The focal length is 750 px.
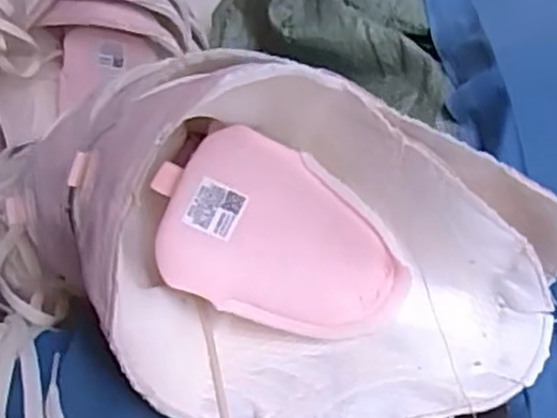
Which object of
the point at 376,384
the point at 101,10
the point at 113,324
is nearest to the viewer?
the point at 113,324

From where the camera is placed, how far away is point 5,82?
2.336 ft

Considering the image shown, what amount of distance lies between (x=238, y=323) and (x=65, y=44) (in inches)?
16.79

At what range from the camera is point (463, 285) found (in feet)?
1.263

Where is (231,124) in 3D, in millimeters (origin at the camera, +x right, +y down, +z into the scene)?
(-23, -41, 368)

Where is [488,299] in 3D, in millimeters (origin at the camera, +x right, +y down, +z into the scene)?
(108, 47, 385)

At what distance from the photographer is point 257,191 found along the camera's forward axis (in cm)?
37.2

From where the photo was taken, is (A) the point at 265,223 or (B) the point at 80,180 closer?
(B) the point at 80,180

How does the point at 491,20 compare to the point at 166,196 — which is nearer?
the point at 166,196

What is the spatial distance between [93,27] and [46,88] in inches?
3.14

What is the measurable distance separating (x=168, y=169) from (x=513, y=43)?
0.466m

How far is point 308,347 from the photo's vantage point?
1.228 feet

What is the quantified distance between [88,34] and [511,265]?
1.568 ft

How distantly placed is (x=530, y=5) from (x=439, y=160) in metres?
0.469

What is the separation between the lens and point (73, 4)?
68.3 cm

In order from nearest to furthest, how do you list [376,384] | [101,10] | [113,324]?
[113,324]
[376,384]
[101,10]

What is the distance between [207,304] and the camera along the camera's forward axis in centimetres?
38.0

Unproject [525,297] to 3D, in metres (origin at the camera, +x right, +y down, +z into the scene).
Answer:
(0.125, 0.045, 0.376)

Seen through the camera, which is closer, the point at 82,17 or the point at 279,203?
the point at 279,203

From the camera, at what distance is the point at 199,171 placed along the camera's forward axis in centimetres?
36.8

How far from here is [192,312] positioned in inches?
14.99

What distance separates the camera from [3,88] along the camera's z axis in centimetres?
71.5

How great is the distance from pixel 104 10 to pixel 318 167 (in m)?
0.397
